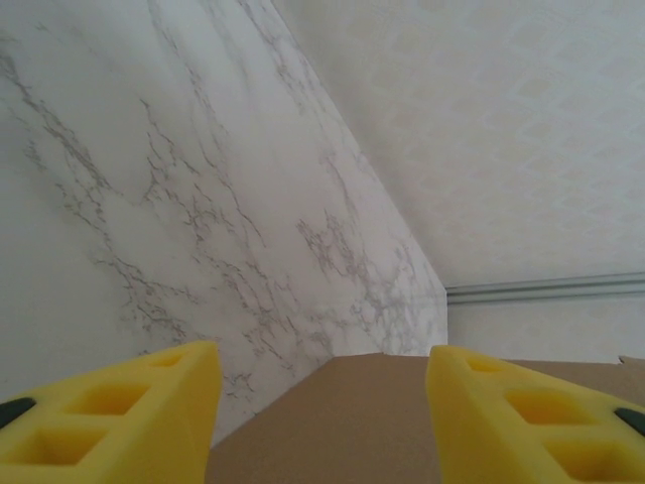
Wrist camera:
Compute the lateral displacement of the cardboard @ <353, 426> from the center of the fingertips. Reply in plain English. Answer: About 0.015 meters right.
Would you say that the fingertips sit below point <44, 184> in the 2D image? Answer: Yes.
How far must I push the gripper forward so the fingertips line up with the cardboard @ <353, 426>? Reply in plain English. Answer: That'd be 0.064 meters.
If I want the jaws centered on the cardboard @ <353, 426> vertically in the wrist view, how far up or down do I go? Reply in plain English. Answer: It's 0.114 meters down.
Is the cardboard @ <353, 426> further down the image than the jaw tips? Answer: Yes.
